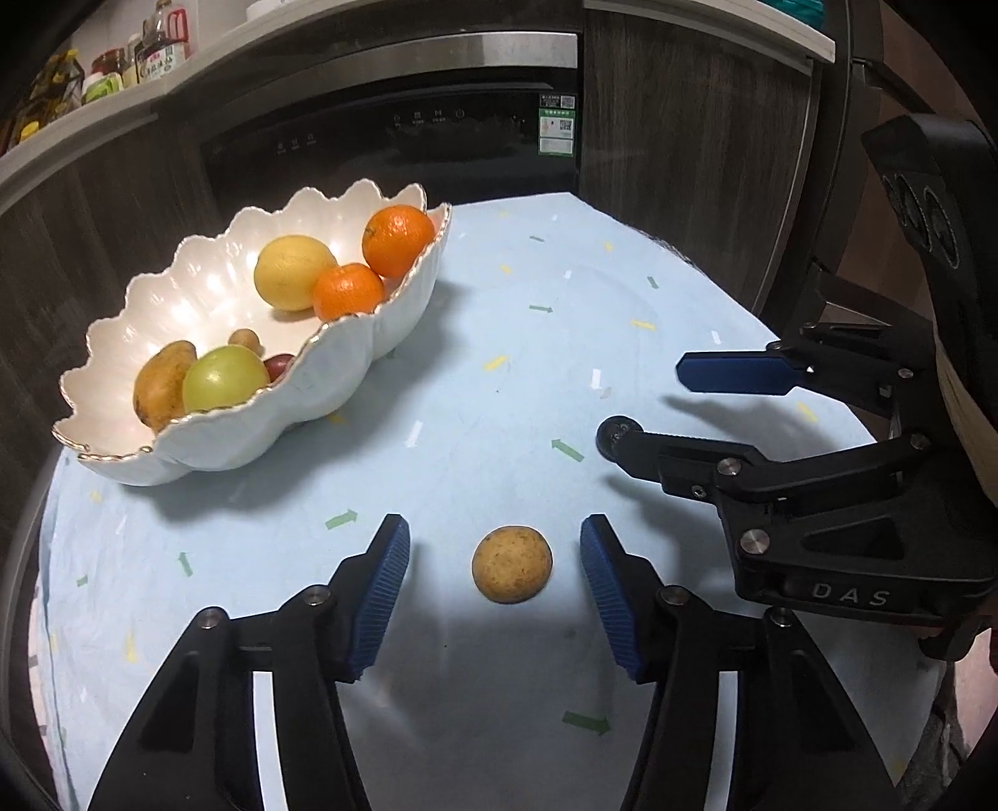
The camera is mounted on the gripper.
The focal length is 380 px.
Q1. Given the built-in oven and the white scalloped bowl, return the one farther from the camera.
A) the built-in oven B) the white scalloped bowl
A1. A

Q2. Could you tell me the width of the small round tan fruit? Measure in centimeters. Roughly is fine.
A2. 3 cm

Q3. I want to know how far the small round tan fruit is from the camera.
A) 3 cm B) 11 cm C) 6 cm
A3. B

